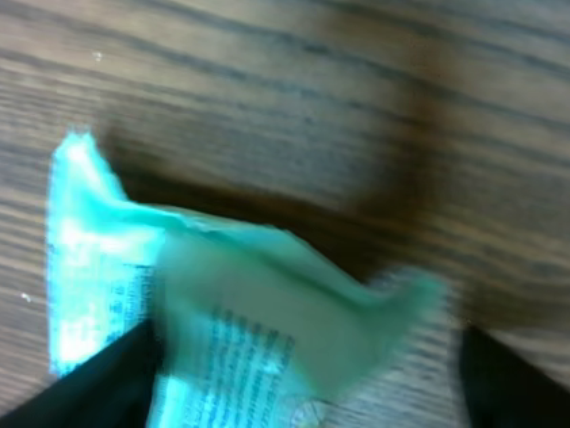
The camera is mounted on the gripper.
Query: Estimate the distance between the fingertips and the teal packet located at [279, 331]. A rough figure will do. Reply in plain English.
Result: Straight-line range from the fingertips to the teal packet located at [279, 331]: 0.01m.
